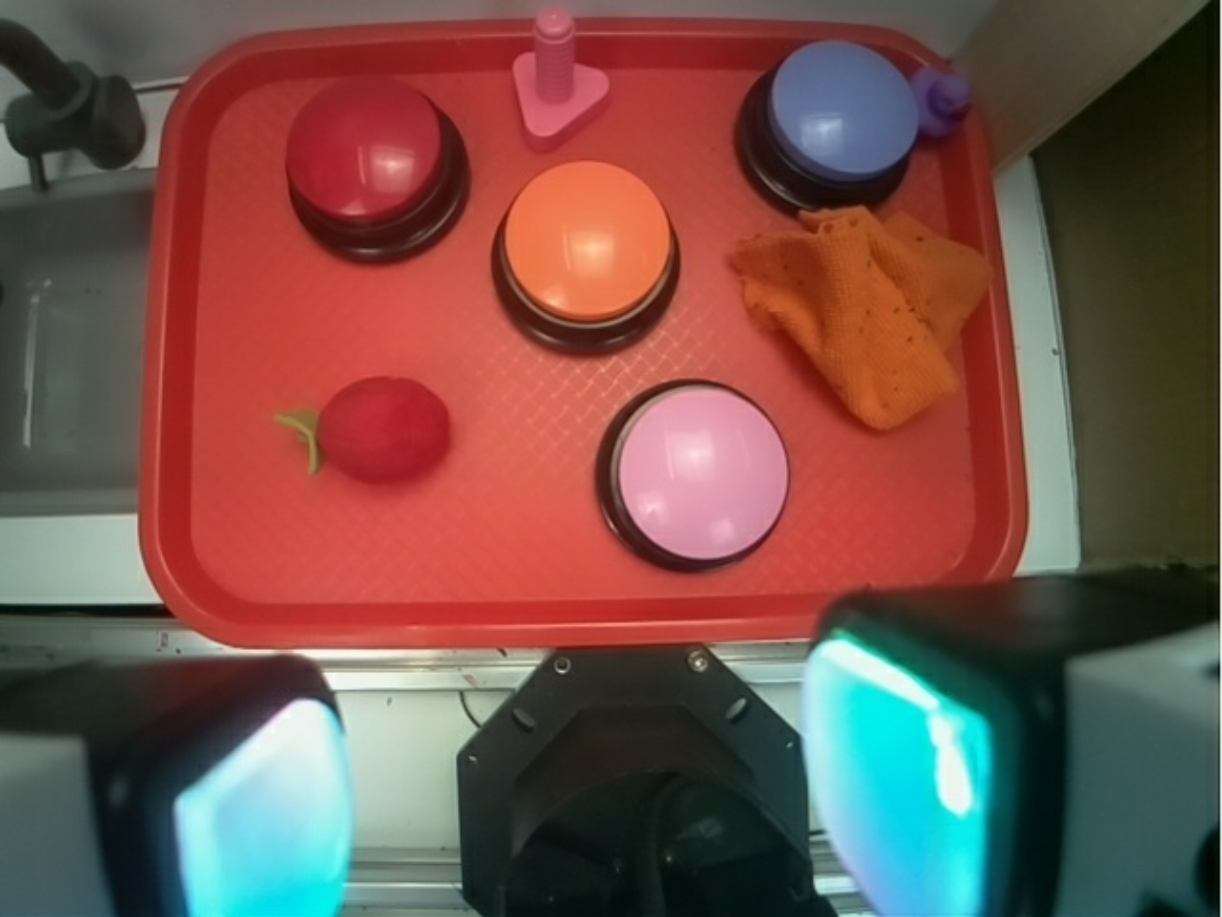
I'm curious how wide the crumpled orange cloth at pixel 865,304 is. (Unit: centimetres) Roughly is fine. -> About 10cm.
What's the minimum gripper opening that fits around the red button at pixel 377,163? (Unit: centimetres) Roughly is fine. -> About 7cm.
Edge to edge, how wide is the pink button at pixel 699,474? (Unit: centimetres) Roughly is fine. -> About 8cm.
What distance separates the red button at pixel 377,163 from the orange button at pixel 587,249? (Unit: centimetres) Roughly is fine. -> About 10cm.
